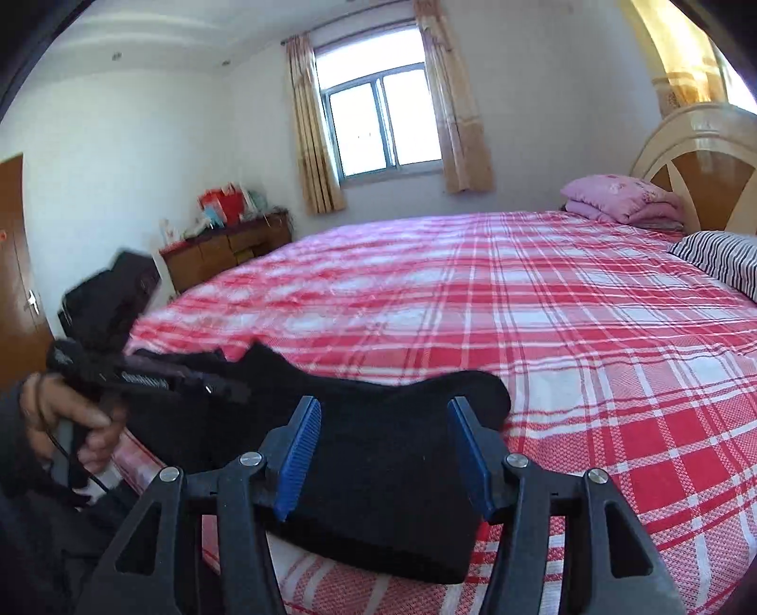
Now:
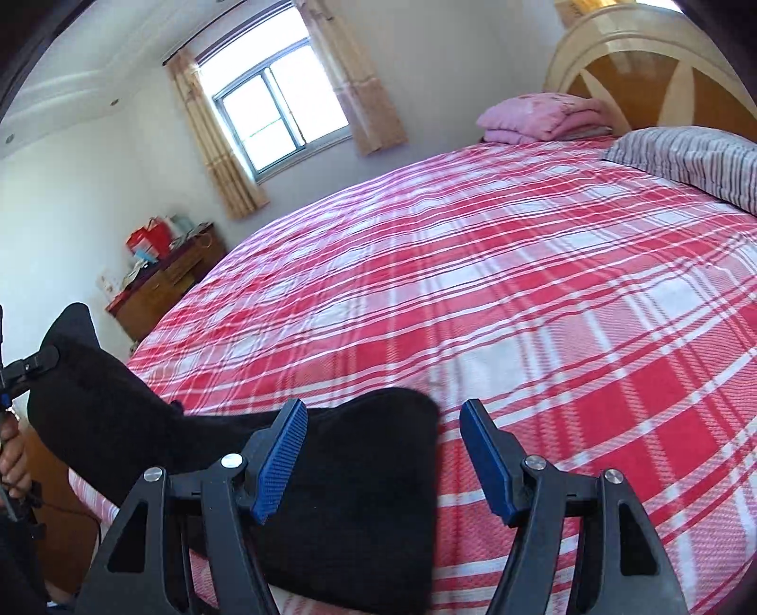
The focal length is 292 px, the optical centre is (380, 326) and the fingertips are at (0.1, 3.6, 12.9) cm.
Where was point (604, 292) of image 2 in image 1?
[652, 354]
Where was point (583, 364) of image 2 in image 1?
[629, 401]
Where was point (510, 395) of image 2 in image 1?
[569, 412]
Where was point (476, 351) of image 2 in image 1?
[543, 373]
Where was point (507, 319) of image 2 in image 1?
[571, 355]
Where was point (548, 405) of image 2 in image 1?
[599, 424]
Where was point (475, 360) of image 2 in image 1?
[541, 380]
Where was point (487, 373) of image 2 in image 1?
[550, 392]
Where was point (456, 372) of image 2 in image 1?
[524, 386]
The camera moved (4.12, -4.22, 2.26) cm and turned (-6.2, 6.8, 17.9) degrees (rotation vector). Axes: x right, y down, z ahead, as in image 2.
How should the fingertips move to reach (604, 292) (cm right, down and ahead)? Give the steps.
In image 1: (652, 354)
Lens distortion: too large to triangulate
Estimated depth ≈ 18.1 cm
Right of the camera ≈ 17.9 cm
Down from the camera ≈ -2.7 cm
Offset = (right, down, depth) − fingertips = (17.9, -2.7, 18.1) − (0.1, 3.6, 12.9) = (17.8, -6.3, 5.2) cm
Between the fingers? no
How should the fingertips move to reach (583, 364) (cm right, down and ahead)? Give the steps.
In image 1: (629, 401)
Lens distortion: too large to triangulate
Estimated depth ≈ 14.8 cm
Right of the camera ≈ 12.6 cm
Down from the camera ≈ 2.4 cm
Offset = (right, down, depth) − fingertips = (12.6, 2.4, 14.8) − (0.1, 3.6, 12.9) = (12.5, -1.2, 1.9) cm
Between the fingers? no
